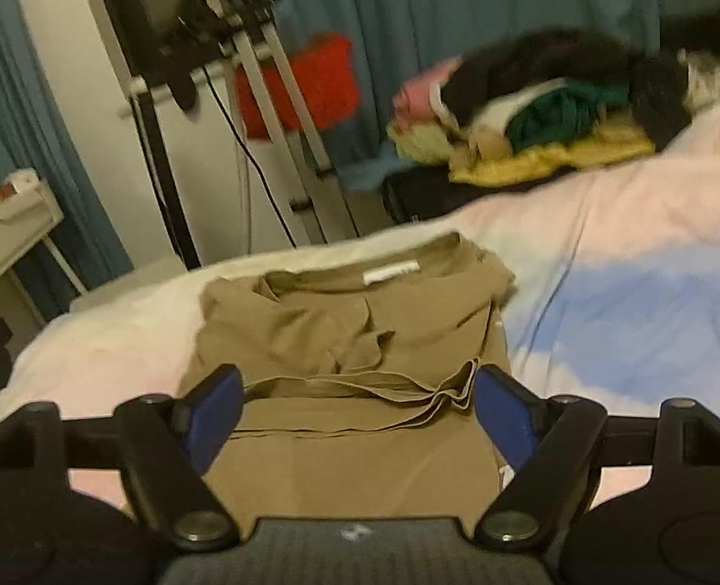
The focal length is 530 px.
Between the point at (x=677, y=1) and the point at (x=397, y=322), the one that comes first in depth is the point at (x=397, y=322).
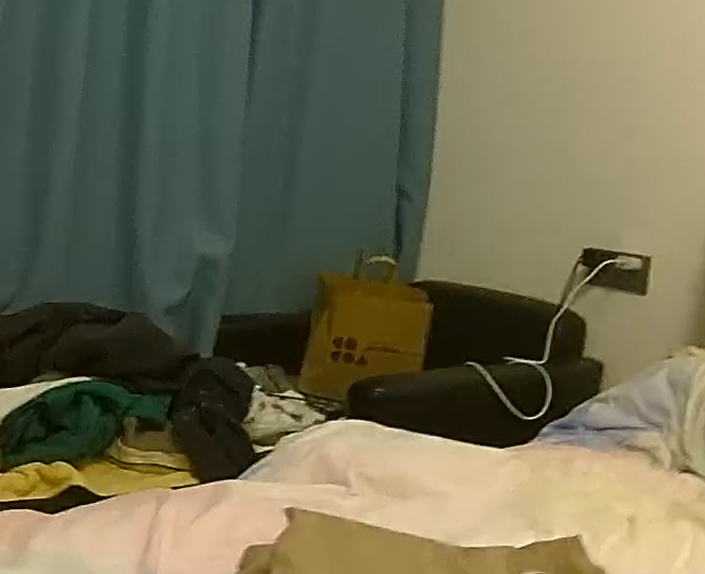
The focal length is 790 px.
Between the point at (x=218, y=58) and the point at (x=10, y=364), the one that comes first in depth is the point at (x=10, y=364).
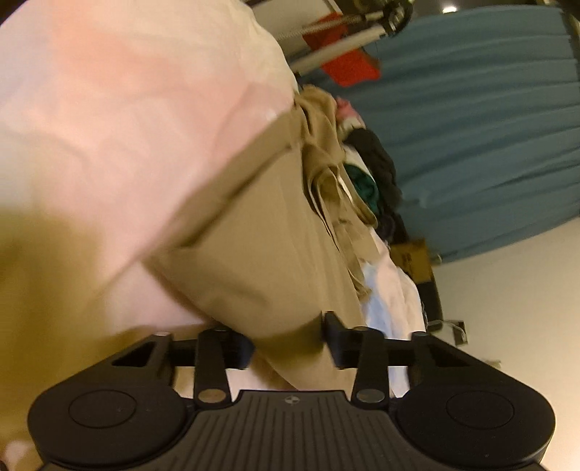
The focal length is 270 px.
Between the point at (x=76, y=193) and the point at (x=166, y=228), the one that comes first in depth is the point at (x=76, y=193).
